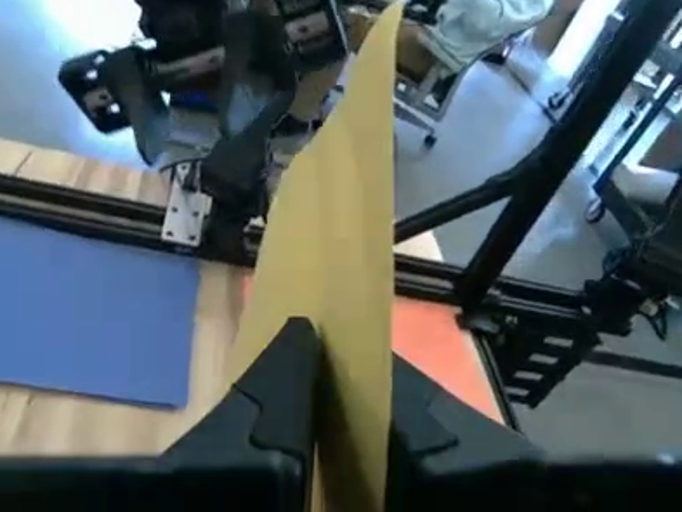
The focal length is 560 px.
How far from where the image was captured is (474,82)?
4.189 m

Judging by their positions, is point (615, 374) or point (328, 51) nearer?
point (328, 51)

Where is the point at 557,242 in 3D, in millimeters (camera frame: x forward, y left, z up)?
(2632, -952, 63)

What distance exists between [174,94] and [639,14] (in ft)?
1.645

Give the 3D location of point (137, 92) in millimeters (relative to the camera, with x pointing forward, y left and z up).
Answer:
(335, 127, 102)

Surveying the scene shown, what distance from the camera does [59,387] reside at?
0.528 metres

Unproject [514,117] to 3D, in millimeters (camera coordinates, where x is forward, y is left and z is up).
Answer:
(3889, -1136, 926)

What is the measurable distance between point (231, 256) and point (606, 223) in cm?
255.0

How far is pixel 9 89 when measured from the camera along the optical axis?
2172 mm

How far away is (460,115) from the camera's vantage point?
3600mm

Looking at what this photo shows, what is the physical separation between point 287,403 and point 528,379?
952 millimetres

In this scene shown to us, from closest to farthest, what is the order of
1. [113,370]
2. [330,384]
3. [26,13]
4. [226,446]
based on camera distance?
[226,446], [330,384], [113,370], [26,13]

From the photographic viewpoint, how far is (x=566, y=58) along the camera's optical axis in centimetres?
468.9

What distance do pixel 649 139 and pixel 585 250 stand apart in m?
0.890

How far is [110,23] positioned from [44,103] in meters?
1.032

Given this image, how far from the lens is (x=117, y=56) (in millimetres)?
335

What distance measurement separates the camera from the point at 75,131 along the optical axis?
2.090 m

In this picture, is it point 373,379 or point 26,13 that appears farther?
point 26,13

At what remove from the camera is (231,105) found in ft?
0.978

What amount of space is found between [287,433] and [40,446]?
51.8 centimetres

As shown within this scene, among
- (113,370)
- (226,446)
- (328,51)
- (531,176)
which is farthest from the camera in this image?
(531,176)

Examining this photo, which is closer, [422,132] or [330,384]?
[330,384]

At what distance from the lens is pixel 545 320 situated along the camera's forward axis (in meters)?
0.880
